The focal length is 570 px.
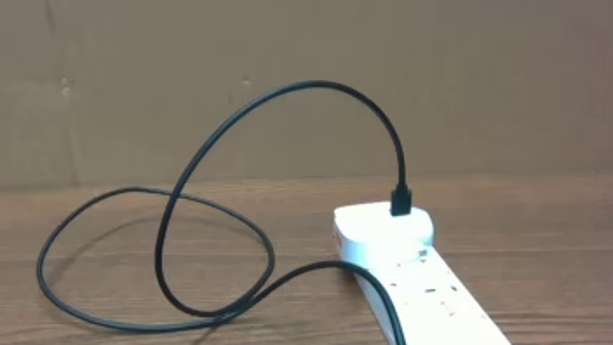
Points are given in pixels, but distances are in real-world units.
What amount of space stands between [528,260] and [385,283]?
14.8cm

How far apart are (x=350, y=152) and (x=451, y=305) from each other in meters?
0.280

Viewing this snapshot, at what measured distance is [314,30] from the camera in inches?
22.77

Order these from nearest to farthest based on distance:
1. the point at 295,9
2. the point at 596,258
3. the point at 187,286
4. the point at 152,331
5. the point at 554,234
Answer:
the point at 152,331 → the point at 187,286 → the point at 596,258 → the point at 554,234 → the point at 295,9

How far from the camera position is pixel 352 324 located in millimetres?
400

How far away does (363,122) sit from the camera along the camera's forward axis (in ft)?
2.046

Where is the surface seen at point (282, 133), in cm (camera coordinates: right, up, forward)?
(-2.7, 4.2, 61.7)

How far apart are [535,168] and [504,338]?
354 millimetres

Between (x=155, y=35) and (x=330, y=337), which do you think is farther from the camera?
(x=155, y=35)

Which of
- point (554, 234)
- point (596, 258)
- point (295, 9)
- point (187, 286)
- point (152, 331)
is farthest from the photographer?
point (295, 9)

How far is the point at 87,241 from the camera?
0.495 m

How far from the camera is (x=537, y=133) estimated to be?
0.649m

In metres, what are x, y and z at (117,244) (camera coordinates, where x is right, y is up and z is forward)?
(-0.170, -0.065, 0.490)

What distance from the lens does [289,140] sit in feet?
2.037

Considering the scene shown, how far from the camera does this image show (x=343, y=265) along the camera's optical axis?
16.81 inches

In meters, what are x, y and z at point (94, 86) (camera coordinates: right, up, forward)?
(-0.221, 0.091, 0.572)

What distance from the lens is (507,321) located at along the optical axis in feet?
1.346

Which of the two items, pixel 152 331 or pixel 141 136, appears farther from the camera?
pixel 141 136

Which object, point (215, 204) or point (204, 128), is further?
point (204, 128)

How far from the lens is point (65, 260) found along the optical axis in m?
0.463

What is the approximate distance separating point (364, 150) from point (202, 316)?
1.001ft

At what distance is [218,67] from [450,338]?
357 mm

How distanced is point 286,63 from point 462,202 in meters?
0.224
